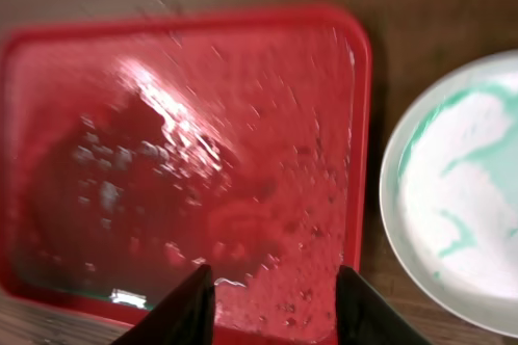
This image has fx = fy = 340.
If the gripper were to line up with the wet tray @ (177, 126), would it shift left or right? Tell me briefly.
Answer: In the photo, the wet tray @ (177, 126) is found to the left of the gripper.
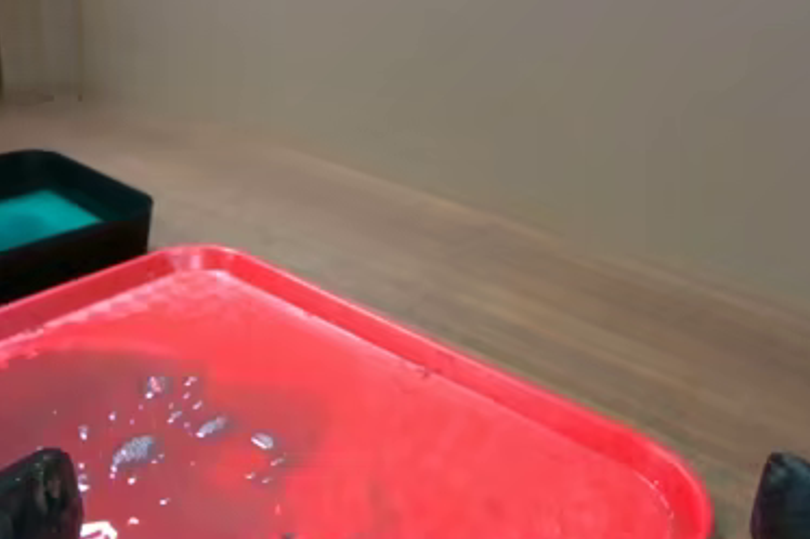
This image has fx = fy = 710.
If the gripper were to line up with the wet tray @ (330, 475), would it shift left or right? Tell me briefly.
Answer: In the photo, the wet tray @ (330, 475) is found to the left of the gripper.
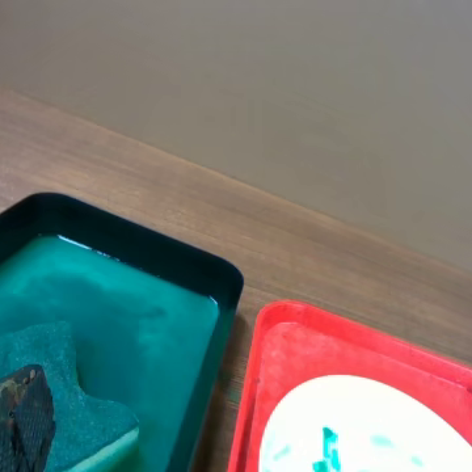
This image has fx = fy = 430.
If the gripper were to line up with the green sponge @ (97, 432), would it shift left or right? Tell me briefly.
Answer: In the photo, the green sponge @ (97, 432) is found to the left of the gripper.
